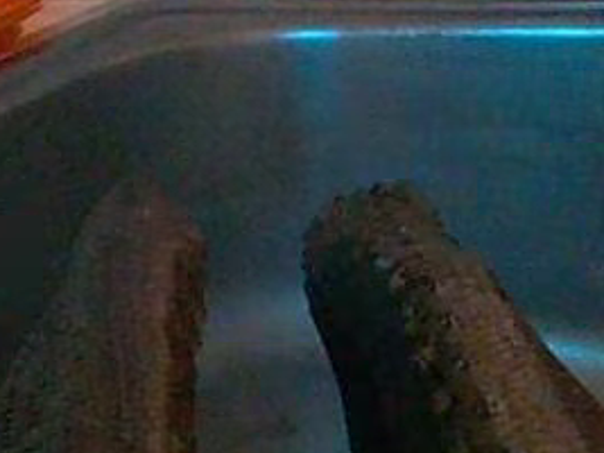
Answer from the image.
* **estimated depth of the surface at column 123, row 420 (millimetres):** 64
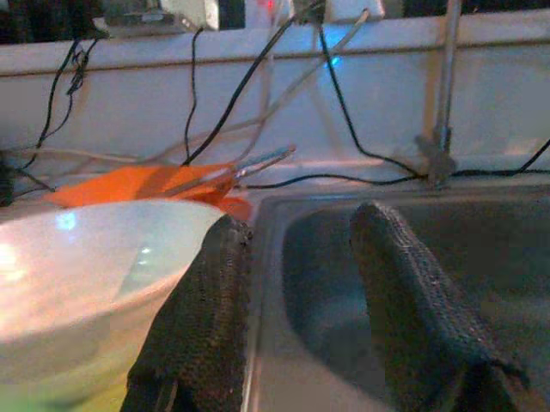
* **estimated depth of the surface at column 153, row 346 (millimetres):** 60
